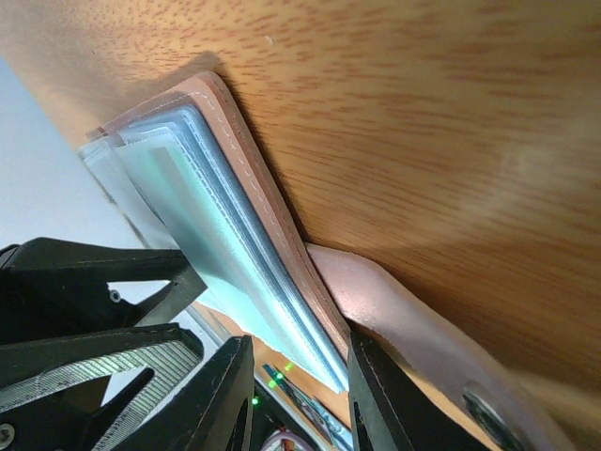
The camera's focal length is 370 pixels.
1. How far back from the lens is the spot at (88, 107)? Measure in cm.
The camera is 18.6 centimetres from the spot at (88, 107).
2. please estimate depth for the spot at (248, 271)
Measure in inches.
About 3.9 inches from the camera.
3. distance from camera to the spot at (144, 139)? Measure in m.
Somewhere near 0.095 metres.
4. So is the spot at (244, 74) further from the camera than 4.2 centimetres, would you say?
Yes.
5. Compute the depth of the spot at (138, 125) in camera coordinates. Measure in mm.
The depth is 94 millimetres.
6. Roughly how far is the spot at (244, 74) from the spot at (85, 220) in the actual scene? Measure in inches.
I'd say 22.9 inches.
